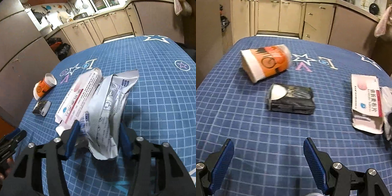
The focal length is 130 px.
the orange paper cup @ (x=266, y=63) to the flat white-and-pink carton @ (x=366, y=99) straight line = 19 centimeters
the orange paper cup @ (x=266, y=63) camera distance = 22 centimeters
the blue checked tablecloth @ (x=247, y=130) z-depth = 15 centimeters
the flat white-and-pink carton @ (x=366, y=99) z distance from camera = 21 centimeters
farthest of the black packet @ (x=291, y=99) and the spot at pixel (x=340, y=64) = the spot at pixel (x=340, y=64)
sensor-to-spot at pixel (x=253, y=32) distance = 186 centimeters
the spot at pixel (x=252, y=141) distance to camera = 14 centimeters
